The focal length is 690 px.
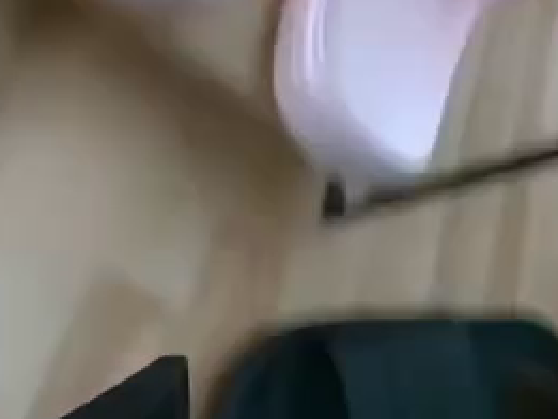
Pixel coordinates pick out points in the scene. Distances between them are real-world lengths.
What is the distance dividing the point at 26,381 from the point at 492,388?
0.23 m

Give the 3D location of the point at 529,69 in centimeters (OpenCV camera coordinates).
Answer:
(16.8, -9.3, 47.1)

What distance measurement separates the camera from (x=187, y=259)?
0.941ft

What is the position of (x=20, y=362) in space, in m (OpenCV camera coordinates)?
(-0.091, 0.054, 0.240)

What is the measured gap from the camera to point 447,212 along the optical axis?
39.3 centimetres

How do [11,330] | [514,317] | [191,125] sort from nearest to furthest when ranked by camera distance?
[11,330]
[191,125]
[514,317]

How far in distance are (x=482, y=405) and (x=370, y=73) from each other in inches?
6.12

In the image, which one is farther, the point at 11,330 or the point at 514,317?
the point at 514,317

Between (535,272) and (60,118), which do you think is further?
(535,272)

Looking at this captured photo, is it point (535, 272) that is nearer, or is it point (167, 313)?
point (167, 313)

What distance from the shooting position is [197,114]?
0.999ft

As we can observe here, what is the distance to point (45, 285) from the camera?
25.1 cm

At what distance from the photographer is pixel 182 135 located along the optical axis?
297mm

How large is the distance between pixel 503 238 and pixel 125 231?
24.6 centimetres

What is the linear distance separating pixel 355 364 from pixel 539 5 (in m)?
0.33

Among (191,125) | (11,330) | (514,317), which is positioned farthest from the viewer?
(514,317)

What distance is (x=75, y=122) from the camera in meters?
0.27

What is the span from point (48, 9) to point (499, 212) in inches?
11.01

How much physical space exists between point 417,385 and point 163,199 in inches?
5.30

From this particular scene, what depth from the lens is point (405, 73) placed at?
27.9cm

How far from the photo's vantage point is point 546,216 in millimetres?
450

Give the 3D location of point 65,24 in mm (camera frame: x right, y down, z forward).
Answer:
(-83, -72, 276)

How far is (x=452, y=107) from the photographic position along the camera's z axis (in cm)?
41.3
